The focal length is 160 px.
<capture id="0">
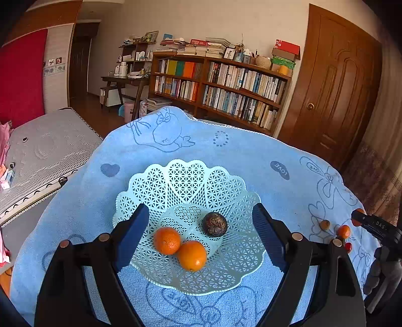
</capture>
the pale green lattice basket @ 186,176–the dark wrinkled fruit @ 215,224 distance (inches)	4.1
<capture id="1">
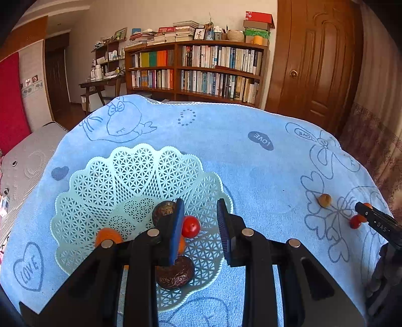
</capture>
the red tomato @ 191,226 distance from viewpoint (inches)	6.3
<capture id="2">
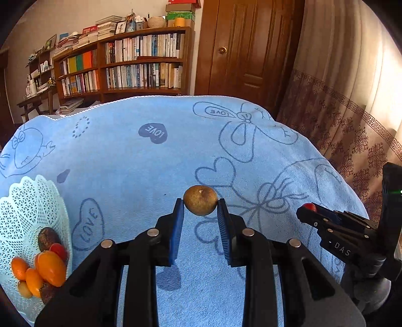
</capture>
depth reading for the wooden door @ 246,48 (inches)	38.9
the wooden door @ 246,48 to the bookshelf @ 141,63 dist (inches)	35.3
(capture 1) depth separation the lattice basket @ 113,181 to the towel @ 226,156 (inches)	3.8
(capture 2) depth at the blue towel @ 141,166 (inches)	9.8
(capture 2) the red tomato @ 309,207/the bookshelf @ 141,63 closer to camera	red tomato
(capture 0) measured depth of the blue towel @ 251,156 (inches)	17.5
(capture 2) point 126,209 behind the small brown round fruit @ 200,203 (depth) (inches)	2.9
